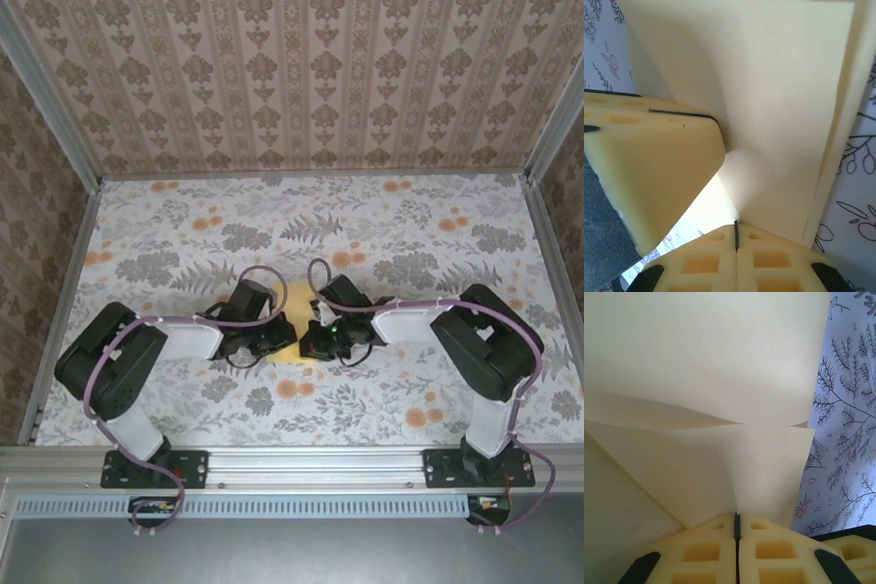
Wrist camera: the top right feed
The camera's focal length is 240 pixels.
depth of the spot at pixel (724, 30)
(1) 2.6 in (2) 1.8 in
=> 1
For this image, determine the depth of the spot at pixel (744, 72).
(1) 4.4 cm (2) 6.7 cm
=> 2
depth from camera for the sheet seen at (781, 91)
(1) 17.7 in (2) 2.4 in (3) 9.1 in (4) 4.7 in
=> 2
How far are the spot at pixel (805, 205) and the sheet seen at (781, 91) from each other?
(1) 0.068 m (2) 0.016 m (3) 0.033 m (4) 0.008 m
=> 3
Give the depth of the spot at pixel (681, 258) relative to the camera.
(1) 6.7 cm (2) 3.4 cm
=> 1
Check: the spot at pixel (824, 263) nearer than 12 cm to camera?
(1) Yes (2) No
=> 1
